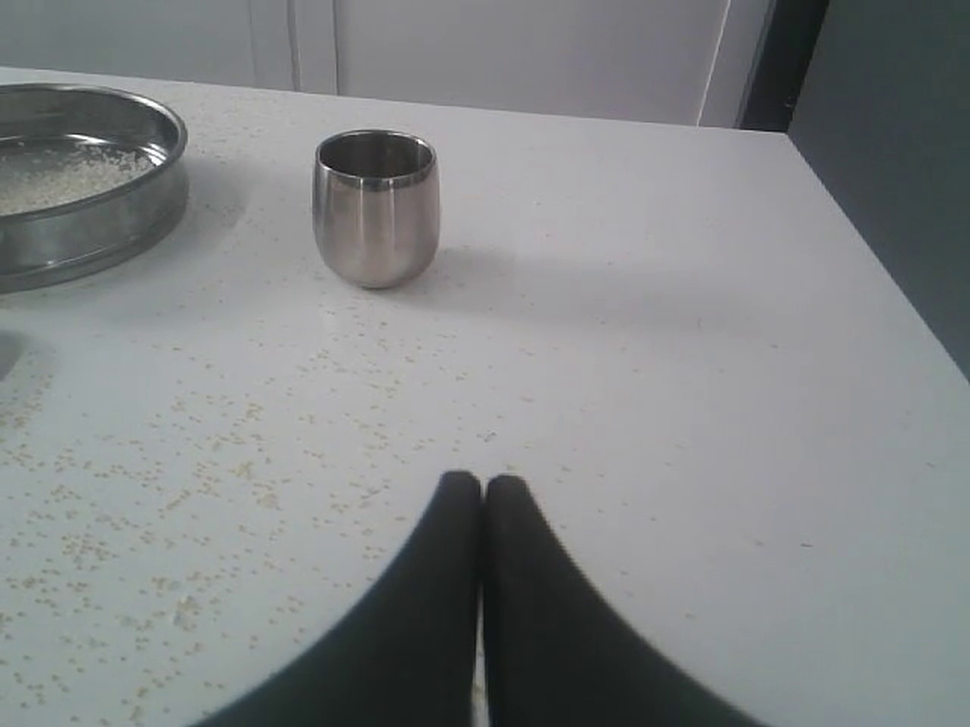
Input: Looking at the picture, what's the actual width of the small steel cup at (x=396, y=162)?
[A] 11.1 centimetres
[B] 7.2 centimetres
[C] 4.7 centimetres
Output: [B] 7.2 centimetres
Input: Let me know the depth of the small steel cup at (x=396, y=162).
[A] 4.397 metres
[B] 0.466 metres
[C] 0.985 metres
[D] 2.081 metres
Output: [B] 0.466 metres
